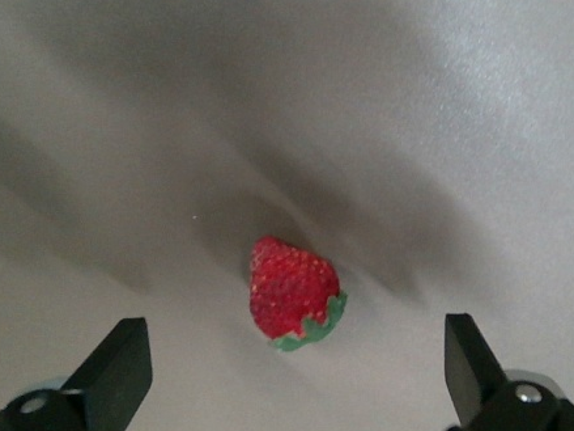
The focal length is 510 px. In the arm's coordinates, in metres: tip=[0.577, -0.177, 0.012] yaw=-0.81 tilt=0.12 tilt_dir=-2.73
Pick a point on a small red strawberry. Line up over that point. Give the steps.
Small red strawberry: pixel (297, 300)
Going straight down, the gripper lands at: (301, 333)
Gap right in the picture ≈ 0.001 m
Gap up in the picture ≈ 0.028 m
Picture right, in the arm's axes = (cos(yaw), sin(yaw)) = (cos(-0.81), sin(-0.81)) = (0.689, -0.724)
Picture up, in the arm's axes = (-sin(yaw), cos(yaw)) = (0.724, 0.689)
Move = gap right × picture right + gap up × picture up = 0.001 × (0.689, -0.724) + 0.028 × (0.724, 0.689) = (0.021, 0.019) m
New position = tip + move = (0.577, -0.177) + (0.021, 0.019) = (0.598, -0.158) m
Length of the move = √(0.021² + 0.019²) = 0.028 m
Lined up before the move (within 0.02 m)? 0.028 ≥ 0.02, so no
